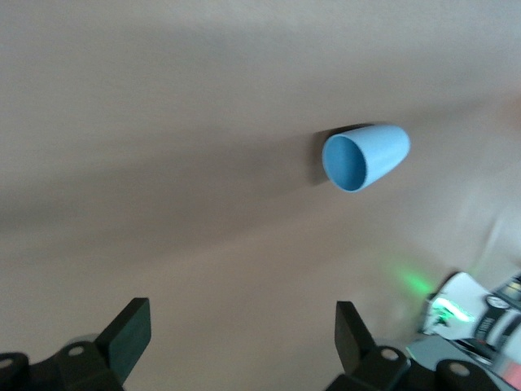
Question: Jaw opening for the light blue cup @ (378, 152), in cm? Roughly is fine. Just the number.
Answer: 7

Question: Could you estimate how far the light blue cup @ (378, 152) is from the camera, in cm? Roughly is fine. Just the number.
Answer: 40

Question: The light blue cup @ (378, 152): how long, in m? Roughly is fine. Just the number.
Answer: 0.12

